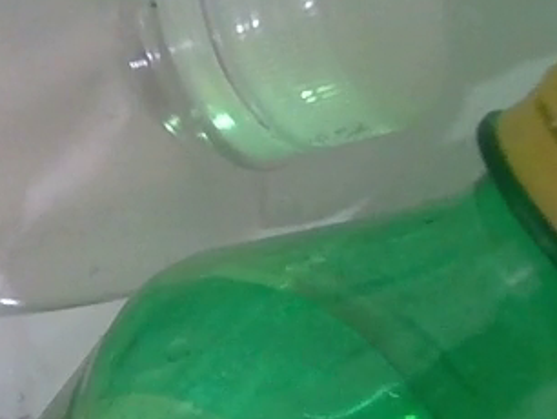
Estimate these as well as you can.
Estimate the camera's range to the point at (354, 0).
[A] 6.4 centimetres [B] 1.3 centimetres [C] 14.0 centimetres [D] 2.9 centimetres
A
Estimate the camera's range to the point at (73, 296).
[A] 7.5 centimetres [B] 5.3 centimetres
A
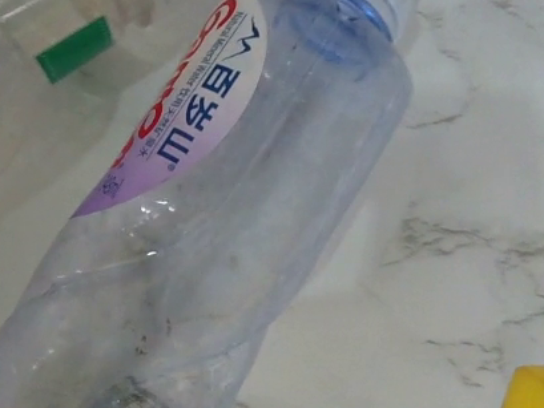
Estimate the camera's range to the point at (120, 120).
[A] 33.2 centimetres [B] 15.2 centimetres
B
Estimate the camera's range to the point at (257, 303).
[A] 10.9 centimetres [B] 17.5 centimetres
A
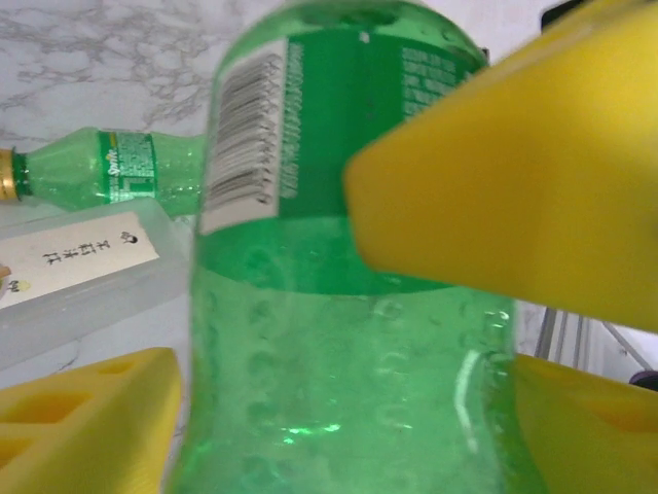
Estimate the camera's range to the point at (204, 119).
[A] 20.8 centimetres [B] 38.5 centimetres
B
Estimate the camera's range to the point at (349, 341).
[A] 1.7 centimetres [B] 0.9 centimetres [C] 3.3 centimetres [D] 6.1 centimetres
D
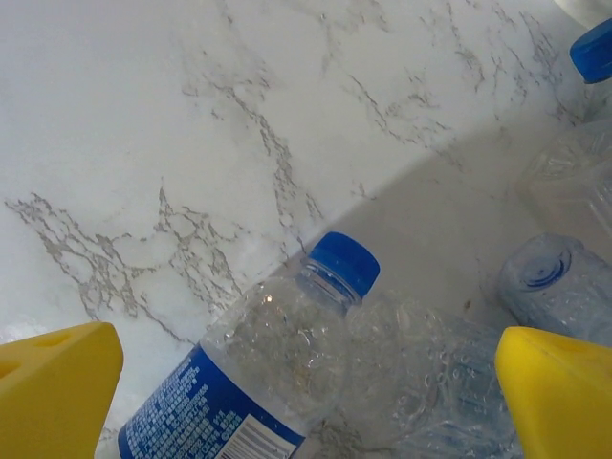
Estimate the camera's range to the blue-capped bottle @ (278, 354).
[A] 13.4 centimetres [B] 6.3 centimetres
A
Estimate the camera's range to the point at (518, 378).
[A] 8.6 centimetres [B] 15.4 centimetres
A
